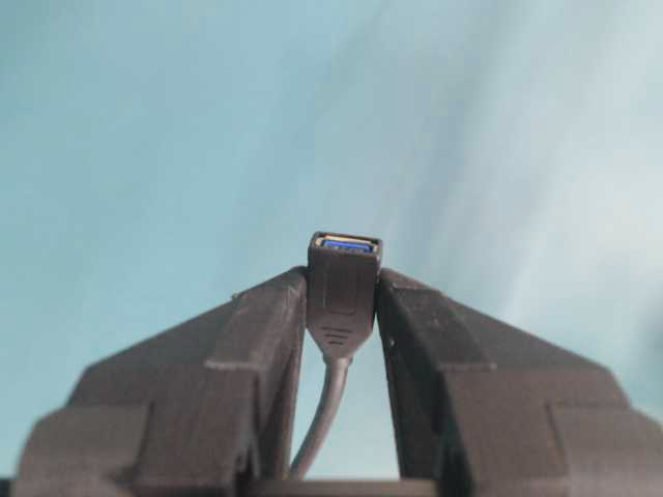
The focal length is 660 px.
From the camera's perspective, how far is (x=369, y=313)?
159 mm

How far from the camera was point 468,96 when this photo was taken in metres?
0.40

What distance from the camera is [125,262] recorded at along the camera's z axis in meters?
0.31

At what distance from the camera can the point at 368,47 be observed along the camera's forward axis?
0.37 meters

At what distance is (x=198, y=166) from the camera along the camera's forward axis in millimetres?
329

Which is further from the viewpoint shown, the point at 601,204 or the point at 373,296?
the point at 601,204

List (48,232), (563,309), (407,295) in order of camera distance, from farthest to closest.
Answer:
(563,309) → (48,232) → (407,295)

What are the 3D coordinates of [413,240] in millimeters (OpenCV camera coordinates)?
(54, -2, 375)

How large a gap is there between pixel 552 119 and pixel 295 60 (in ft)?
0.58

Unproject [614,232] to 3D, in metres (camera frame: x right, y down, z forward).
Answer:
(0.197, -0.008, 0.440)

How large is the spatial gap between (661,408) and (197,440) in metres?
0.46

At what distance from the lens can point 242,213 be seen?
0.34 m

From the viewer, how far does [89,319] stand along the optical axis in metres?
0.30

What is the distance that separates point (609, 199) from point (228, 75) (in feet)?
0.88

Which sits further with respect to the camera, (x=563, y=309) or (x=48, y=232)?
(x=563, y=309)

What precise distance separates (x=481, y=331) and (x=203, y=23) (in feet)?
0.92

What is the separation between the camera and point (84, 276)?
30.5 cm
